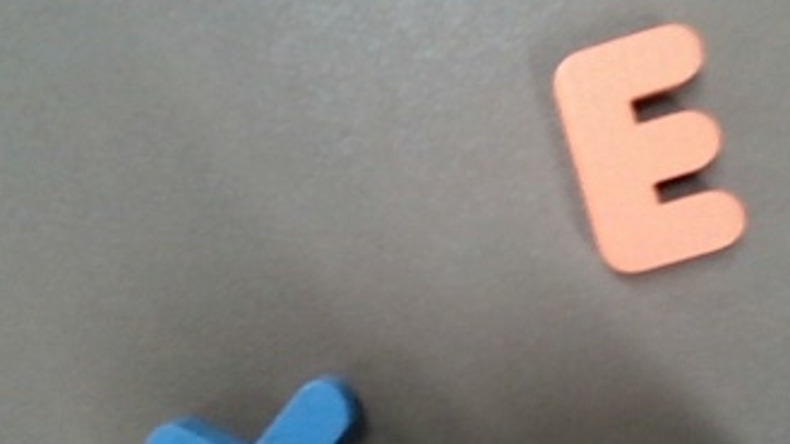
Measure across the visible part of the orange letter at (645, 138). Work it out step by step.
Physical span ≈ 3.2 cm
Edge pixels: (618, 38), (680, 263)
Apparent span = √((680 − 618)² + (263 − 38)²) = 233 px
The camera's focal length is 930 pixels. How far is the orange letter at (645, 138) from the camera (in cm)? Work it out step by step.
Depth = focal length × physical span ÷ apparent span = 930 × 3.2 ÷ 233 = 12.8 cm
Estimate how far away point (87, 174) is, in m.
0.141
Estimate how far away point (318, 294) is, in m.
0.142
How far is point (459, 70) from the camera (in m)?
0.136
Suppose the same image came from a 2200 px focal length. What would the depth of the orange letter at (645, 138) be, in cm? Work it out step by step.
Depth = focal length × physical span ÷ apparent span = 2200 × 3.2 ÷ 233 = 30.2 cm
